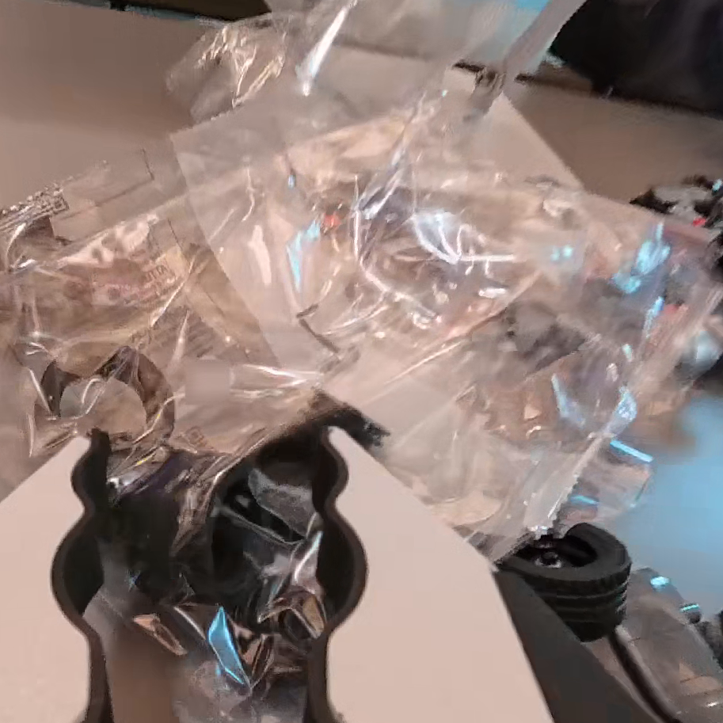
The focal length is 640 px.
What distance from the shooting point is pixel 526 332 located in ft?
0.794

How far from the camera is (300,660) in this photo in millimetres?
157

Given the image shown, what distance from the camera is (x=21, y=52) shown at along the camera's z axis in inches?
13.83

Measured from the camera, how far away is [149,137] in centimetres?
34.1

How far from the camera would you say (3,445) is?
0.575 ft

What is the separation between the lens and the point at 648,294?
0.270m

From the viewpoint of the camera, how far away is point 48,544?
3.33 inches

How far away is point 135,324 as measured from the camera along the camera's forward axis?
18.9 cm

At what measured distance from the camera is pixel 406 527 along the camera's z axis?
0.102 meters
